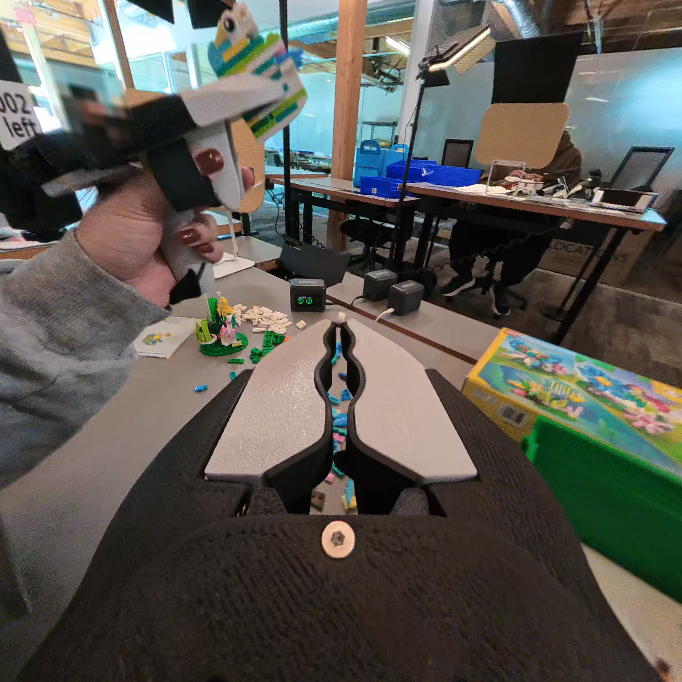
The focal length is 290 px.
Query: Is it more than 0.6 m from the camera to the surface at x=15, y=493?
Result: No.
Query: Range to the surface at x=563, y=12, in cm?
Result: About 268.1 cm.
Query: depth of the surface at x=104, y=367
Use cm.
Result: About 20.0 cm.
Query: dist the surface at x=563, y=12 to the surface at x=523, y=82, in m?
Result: About 2.848 m.
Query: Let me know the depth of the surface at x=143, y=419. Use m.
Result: About 0.360 m.
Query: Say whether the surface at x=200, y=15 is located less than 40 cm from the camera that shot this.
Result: No.
